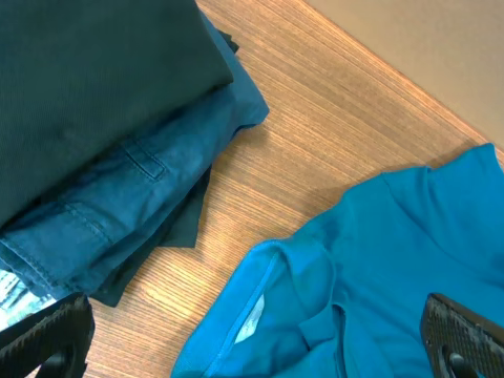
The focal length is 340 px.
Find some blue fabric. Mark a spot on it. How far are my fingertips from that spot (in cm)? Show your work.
Where the fingertips would meet: pixel (256, 310), depth ≈ 9.5 cm
Blue fabric: pixel (66, 243), depth ≈ 20.1 cm
Ahead = object depth − fingertip depth = 20.1 − 9.5 = 10.6 cm
Right of the fingertips ≈ -11.4 cm
Down from the fingertips ≈ -0.2 cm
Distance = √(ahead² + right² + down²) = √(10.6² + (-11.4)² + (-0.2)²) = 15.6 cm
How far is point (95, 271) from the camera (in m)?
0.226
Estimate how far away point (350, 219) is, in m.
0.358
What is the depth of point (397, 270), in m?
0.380
